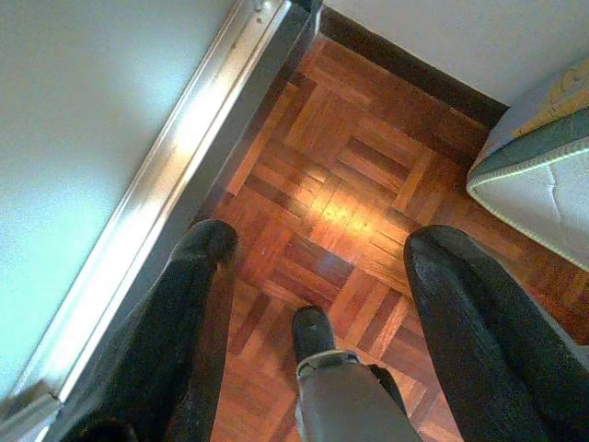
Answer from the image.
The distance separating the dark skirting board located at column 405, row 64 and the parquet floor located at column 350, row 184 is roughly 22.0 centimeters.
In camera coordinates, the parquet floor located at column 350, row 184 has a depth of 67.2 centimeters.
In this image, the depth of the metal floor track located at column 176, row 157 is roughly 55.0 centimeters.
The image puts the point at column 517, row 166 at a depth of 43.6 centimeters.
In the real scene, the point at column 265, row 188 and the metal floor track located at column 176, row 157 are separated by 17.6 centimeters, point to point.
